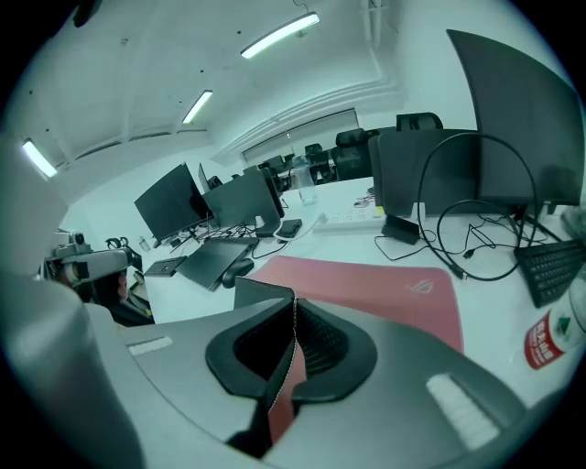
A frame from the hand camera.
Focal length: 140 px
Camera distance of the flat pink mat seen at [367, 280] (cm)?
Roughly 24.6 centimeters from the viewpoint.
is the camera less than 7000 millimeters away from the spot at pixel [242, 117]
Yes
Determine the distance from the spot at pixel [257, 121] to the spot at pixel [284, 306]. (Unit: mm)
Close to 4210 millimeters.
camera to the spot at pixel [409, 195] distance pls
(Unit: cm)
Roughly 31.4 centimeters.
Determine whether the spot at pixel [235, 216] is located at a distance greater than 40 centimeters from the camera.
Yes
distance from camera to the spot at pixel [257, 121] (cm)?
Close to 297.5 centimeters.
